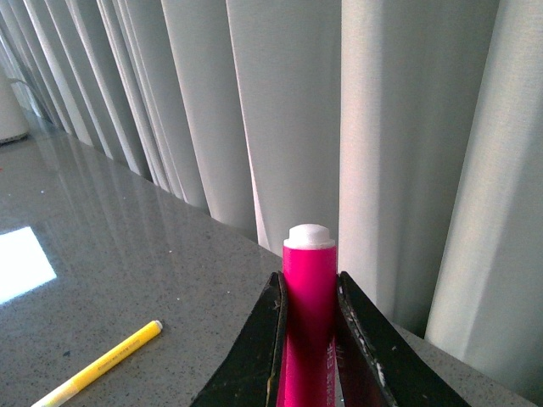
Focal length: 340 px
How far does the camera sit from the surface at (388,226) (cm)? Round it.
34 cm, roughly.
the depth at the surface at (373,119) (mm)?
Somewhere near 281 mm.
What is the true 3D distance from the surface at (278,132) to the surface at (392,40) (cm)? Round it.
Approximately 17 cm.
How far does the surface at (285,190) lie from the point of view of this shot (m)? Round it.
0.43 m or so.
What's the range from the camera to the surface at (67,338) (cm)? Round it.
The camera is 40 cm from the surface at (67,338).
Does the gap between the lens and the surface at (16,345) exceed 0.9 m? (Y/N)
N.
